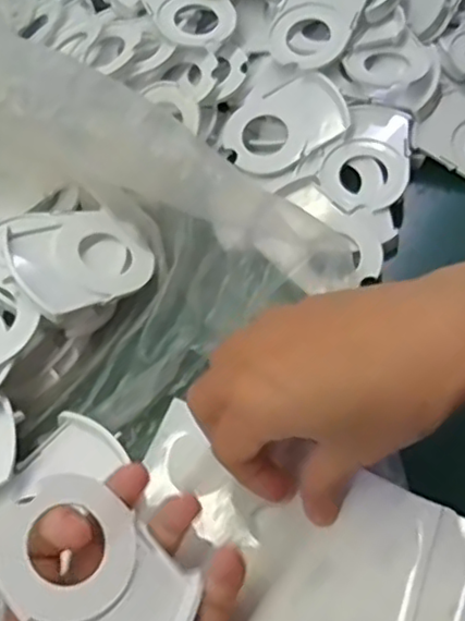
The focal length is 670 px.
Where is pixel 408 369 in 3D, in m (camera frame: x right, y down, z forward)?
(0.064, 0.021, 0.244)

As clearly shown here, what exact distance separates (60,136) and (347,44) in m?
0.197

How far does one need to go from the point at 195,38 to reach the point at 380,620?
33.8 cm

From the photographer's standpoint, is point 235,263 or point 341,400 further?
point 235,263

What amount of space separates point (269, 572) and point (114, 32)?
328 millimetres

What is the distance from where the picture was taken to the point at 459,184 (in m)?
0.408

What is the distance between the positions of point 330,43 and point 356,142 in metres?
0.071

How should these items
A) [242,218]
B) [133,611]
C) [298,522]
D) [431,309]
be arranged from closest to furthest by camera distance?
[431,309] → [133,611] → [298,522] → [242,218]

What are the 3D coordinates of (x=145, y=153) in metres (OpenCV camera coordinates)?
(-0.045, -0.082, 0.343)

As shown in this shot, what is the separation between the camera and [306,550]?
0.313 meters

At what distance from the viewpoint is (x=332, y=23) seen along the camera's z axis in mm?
416

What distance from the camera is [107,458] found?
0.337m

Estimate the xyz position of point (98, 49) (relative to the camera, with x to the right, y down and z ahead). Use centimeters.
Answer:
(-8.8, -17.0, 42.3)

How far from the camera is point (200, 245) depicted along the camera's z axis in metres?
0.385

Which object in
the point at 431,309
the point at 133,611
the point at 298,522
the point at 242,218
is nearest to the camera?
the point at 431,309

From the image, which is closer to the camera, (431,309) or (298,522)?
(431,309)

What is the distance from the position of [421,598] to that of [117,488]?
134 mm

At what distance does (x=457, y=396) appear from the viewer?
0.793ft

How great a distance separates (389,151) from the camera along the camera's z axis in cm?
40.0

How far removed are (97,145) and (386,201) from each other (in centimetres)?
16.9

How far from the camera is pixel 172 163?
34.5 centimetres

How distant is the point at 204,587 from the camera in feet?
0.913

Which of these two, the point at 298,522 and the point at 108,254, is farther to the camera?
the point at 108,254
